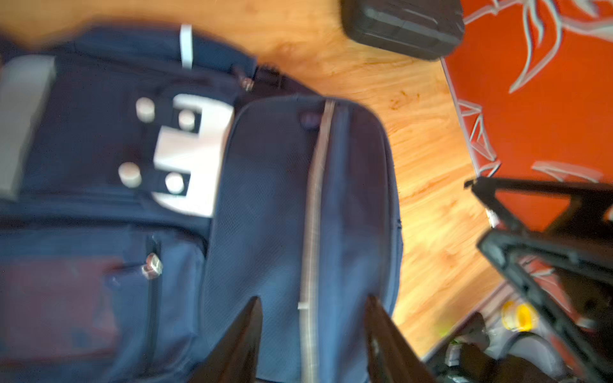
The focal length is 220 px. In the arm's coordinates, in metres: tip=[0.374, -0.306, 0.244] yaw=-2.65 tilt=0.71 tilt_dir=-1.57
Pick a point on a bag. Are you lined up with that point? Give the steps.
Bag: pixel (199, 186)
Where the gripper would land, going straight down: (263, 262)
Gap right in the image ≈ -0.059 m
Gap up in the image ≈ 0.066 m
Image right, in the arm's axes = (cos(yaw), sin(yaw)) = (cos(-2.65), sin(-2.65)) = (-0.882, -0.472)
Image up, in the arm's axes = (-sin(yaw), cos(yaw)) = (0.472, -0.882)
Move = gap right · image right + gap up · image up = -0.059 · (-0.882, -0.472) + 0.066 · (0.472, -0.882) = (0.083, -0.030) m
Goal = tip + move = (0.374, -0.306) + (0.083, -0.030) = (0.457, -0.336) m
Length of the move = √(0.083² + (-0.030)²) = 0.088 m
Lined up (within 0.02 m)? 0.088 ≥ 0.02, so no
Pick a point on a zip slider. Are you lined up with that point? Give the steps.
Zip slider: pixel (152, 267)
Where the gripper would land, going straight down: (263, 262)
Gap right in the image ≈ -0.092 m
Gap up in the image ≈ -0.003 m
Image right, in the arm's axes = (cos(yaw), sin(yaw)) = (cos(-2.65), sin(-2.65)) = (-0.882, -0.472)
Image up, in the arm's axes = (-sin(yaw), cos(yaw)) = (0.472, -0.882)
Move = gap right · image right + gap up · image up = -0.092 · (-0.882, -0.472) + (-0.003) · (0.472, -0.882) = (0.080, 0.046) m
Goal = tip + move = (0.374, -0.306) + (0.080, 0.046) = (0.454, -0.260) m
Length of the move = √(0.080² + 0.046²) = 0.092 m
Lined up (within 0.02 m)? 0.092 ≥ 0.02, so no
